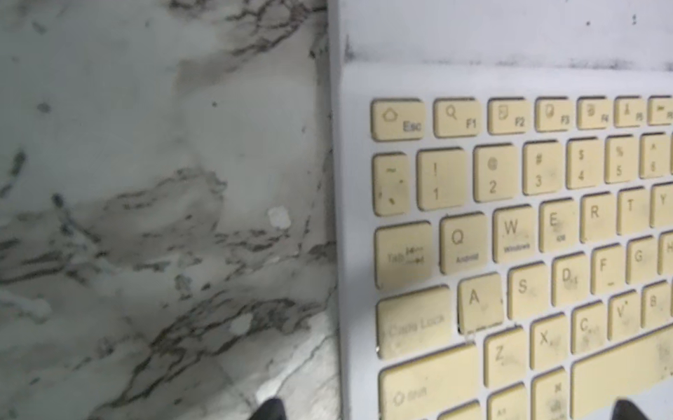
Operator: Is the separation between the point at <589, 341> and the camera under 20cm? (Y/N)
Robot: Y
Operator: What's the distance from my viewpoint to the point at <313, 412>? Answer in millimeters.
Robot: 123mm
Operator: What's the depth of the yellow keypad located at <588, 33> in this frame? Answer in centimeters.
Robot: 12.6cm
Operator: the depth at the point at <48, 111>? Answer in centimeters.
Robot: 9.4cm
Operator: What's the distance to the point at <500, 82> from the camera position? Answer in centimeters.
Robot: 12.0cm
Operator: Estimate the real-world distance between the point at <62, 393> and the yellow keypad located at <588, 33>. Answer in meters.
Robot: 0.151m
